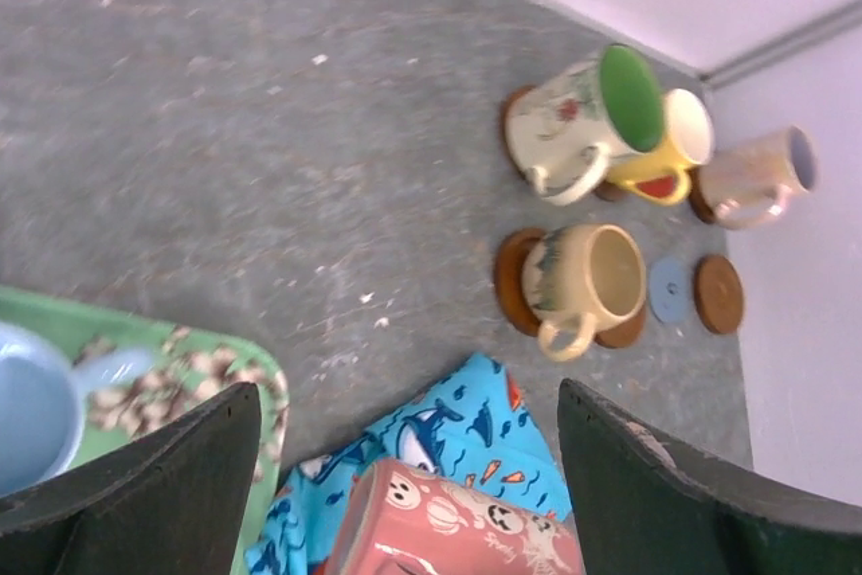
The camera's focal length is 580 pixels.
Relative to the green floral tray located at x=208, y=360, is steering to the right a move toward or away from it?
Away from.
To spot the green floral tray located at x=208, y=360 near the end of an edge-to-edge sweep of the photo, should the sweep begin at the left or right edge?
Right.
